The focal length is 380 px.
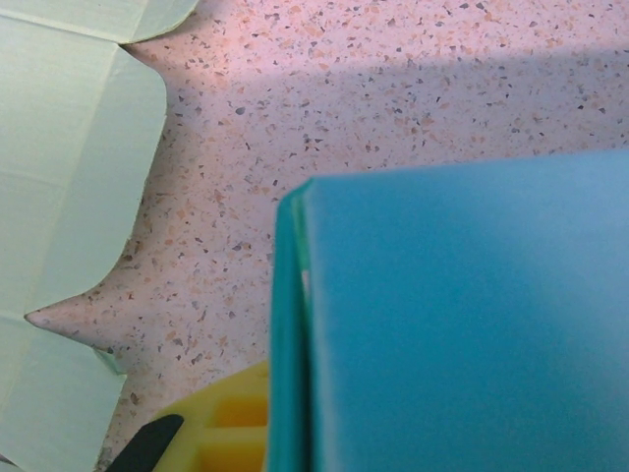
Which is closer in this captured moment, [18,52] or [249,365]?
[249,365]

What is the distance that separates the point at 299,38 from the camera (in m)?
0.15

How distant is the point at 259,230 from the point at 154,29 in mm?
92

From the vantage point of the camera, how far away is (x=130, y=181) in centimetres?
13.5

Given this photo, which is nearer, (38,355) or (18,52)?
(38,355)

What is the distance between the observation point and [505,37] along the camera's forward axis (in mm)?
154

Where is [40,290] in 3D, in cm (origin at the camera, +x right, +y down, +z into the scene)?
(-9.1, 1.8, 12.6)

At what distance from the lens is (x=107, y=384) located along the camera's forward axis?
12.0 centimetres

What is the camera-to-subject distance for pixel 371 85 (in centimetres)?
14.7

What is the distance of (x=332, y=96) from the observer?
0.477ft

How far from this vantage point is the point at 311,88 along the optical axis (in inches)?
5.75

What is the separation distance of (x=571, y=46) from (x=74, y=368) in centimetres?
22.0

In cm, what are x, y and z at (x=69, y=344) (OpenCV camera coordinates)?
(-7.9, 3.5, 12.2)

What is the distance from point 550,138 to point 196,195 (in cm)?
13.4

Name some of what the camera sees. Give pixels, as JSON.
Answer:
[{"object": "box", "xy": [463, 324]}]

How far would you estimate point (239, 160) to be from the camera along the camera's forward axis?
0.14 m

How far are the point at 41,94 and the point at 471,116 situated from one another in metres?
0.16
